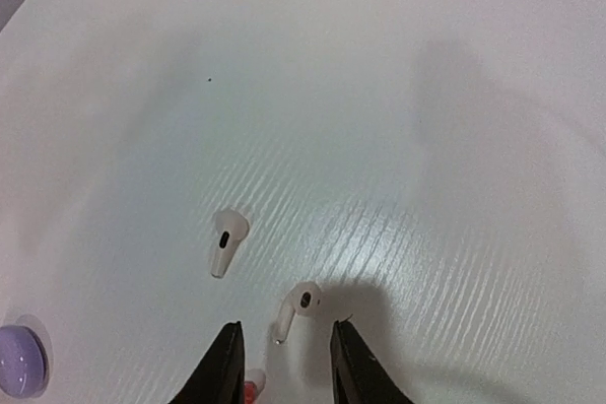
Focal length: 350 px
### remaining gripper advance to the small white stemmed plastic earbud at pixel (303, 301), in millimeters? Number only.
45

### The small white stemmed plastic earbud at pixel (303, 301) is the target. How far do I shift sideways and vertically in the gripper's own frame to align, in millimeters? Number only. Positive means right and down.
[8, 34]

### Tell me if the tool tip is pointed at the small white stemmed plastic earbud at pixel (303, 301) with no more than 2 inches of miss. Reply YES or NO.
YES

